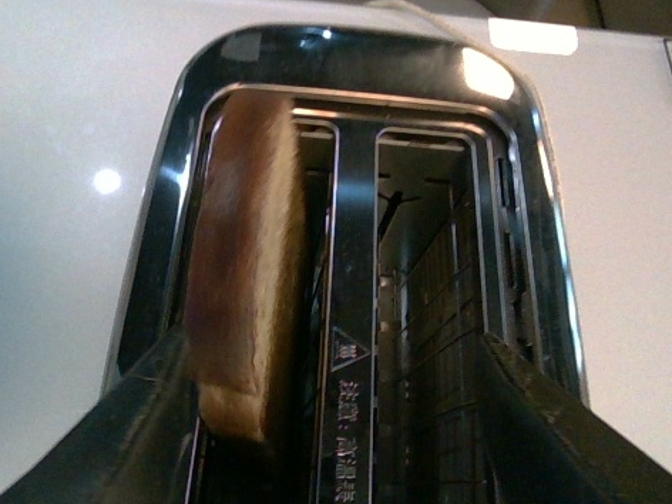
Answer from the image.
Q1. How far should the end effector advance along its axis to be level with the bread?
A1. 0.045 metres more.

Q2. From the jaws, how far left or right is the bread?
A2. Looks like 0.019 metres to the left.

